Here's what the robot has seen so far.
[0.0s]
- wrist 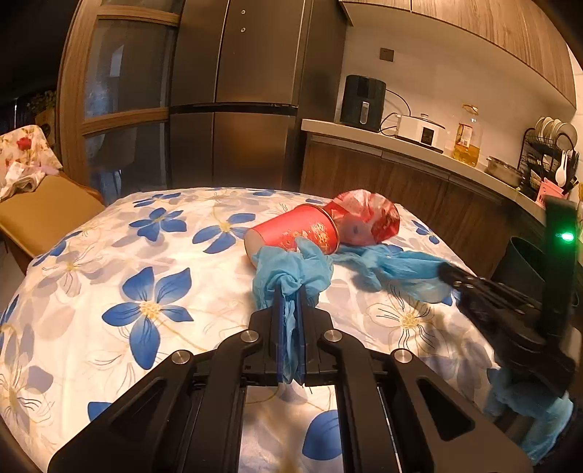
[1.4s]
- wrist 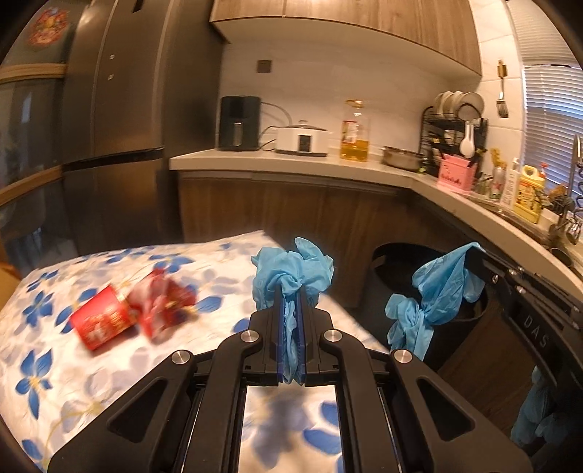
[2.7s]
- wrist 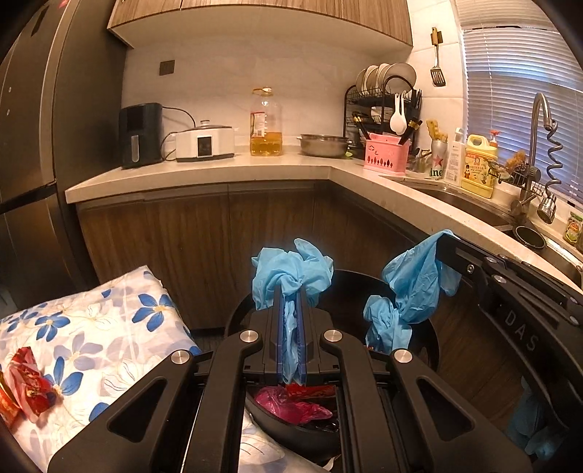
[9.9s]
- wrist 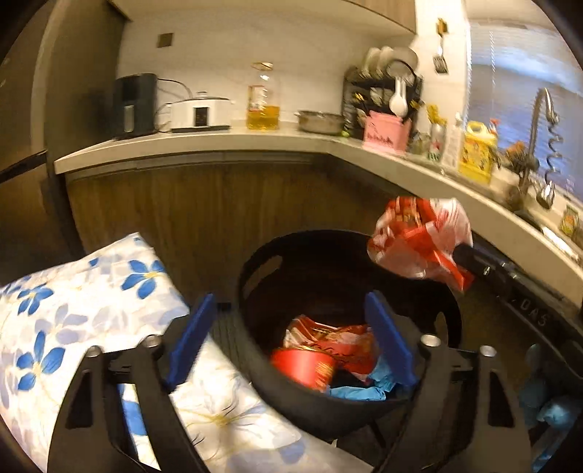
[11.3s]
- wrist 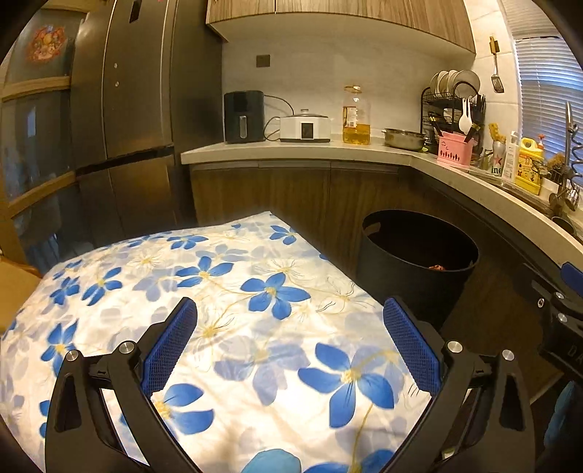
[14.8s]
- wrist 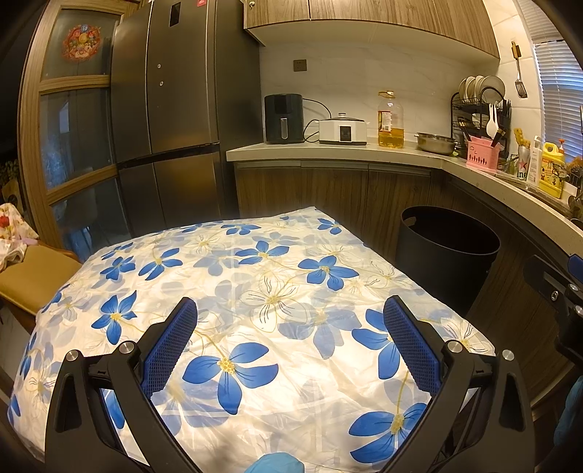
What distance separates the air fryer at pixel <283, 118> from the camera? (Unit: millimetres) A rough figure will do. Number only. 1105
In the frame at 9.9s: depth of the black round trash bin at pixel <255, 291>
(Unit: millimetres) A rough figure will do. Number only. 250
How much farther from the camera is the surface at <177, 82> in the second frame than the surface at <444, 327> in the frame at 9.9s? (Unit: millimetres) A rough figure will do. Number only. 478
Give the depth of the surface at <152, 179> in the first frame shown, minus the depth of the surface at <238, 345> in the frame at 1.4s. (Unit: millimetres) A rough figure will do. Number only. 1043
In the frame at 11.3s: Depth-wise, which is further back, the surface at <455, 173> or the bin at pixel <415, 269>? surface at <455, 173>
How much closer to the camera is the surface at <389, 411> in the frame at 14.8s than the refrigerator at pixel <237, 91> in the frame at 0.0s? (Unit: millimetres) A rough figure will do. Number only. 583
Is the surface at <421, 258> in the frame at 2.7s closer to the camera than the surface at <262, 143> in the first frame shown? yep
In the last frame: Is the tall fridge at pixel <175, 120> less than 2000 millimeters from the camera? yep
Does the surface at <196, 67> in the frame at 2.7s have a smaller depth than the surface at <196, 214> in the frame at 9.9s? nope
